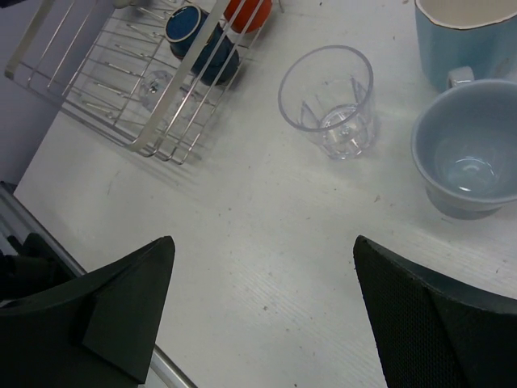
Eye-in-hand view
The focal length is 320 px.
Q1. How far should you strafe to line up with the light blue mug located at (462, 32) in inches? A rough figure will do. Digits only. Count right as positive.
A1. 5

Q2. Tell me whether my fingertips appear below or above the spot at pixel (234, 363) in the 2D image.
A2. above

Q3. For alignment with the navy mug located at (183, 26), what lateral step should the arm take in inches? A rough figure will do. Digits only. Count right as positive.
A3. -3

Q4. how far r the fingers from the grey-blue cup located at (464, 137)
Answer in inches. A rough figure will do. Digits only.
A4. 8

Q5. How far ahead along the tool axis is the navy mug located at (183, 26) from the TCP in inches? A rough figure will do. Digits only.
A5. 11

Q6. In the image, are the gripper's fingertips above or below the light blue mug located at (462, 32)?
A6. below

